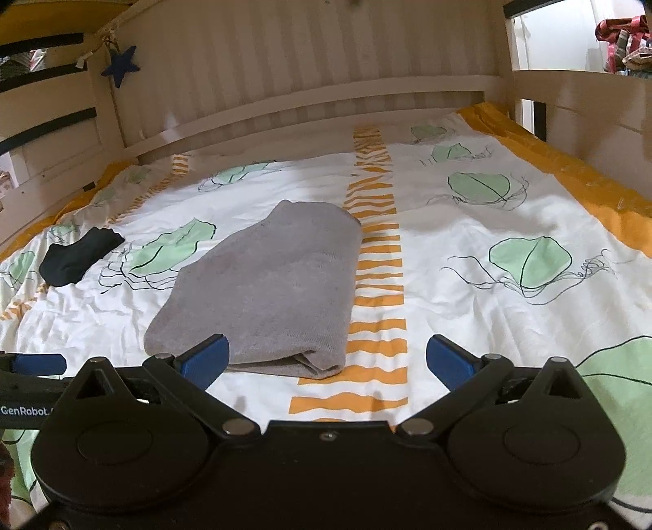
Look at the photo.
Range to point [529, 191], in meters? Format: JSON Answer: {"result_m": 0.439}
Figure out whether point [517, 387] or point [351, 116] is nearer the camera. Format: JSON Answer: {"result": "point [517, 387]"}
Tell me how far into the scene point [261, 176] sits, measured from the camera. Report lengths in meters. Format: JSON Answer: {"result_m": 0.785}
